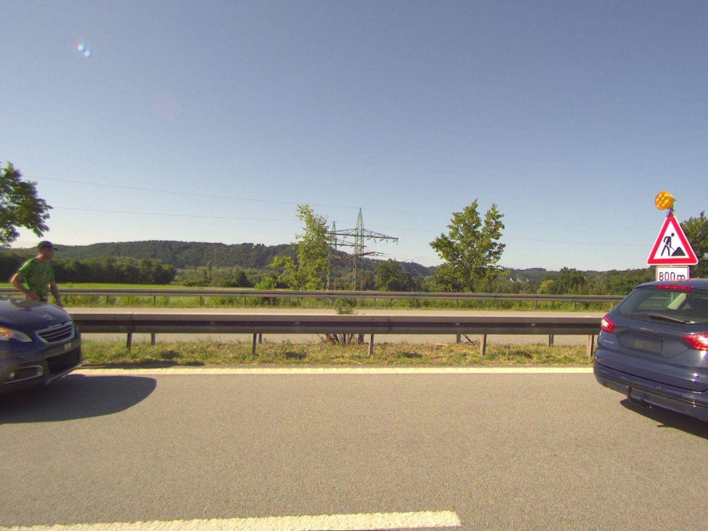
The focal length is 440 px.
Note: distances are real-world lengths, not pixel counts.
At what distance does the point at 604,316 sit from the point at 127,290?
1929cm

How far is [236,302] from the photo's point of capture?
64.9ft

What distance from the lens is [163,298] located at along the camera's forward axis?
22542mm

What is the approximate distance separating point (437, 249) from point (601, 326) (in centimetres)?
2306

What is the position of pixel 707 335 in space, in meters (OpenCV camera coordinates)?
(3.14, 0.60, 3.86)

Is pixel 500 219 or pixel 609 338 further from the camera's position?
pixel 500 219

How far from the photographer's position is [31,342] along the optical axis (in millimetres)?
4351

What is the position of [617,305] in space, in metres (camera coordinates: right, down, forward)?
(2.81, 0.41, 4.65)

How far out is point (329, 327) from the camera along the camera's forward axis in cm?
701

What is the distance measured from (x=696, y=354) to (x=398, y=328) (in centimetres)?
402

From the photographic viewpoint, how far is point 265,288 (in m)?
19.9

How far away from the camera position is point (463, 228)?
27.0 metres

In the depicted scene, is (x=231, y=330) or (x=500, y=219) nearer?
(x=231, y=330)

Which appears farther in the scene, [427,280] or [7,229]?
[427,280]

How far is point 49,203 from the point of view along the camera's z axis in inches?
988

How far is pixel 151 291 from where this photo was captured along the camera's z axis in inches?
763

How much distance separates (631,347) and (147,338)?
8.06 metres

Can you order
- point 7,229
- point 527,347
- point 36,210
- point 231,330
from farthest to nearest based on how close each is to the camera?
1. point 36,210
2. point 7,229
3. point 527,347
4. point 231,330

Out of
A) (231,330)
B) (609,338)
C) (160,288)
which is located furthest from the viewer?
(160,288)

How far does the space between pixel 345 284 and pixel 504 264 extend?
37.1ft

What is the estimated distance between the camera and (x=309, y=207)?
2544 cm

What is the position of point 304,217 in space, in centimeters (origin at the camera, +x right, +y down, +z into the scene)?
(-288, -270, 2530)

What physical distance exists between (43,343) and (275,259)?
2003 centimetres
